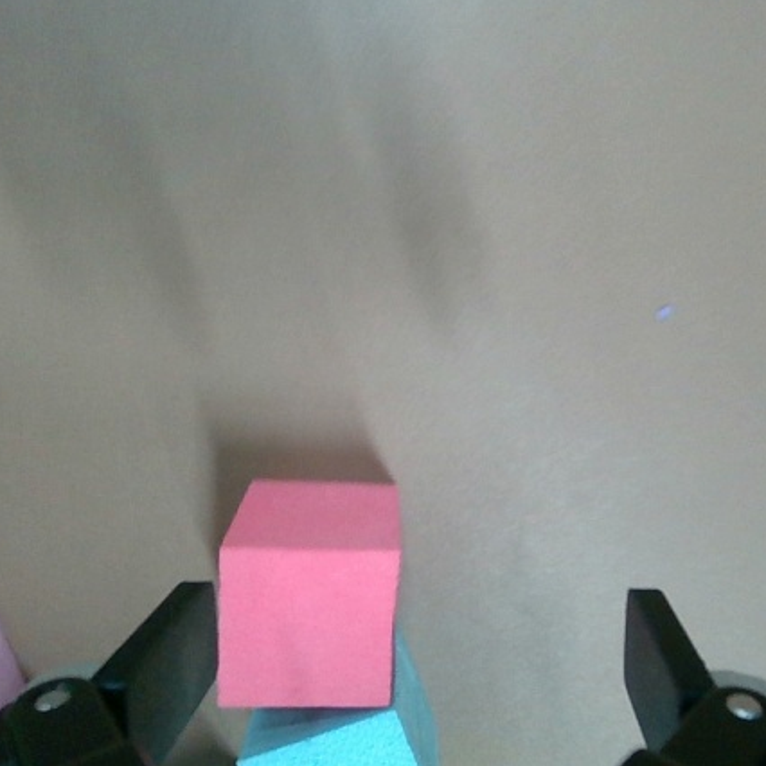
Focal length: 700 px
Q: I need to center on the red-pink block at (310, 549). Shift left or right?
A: It's left for the red-pink block at (310, 549).
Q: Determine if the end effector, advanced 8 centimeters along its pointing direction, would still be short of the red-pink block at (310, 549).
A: no
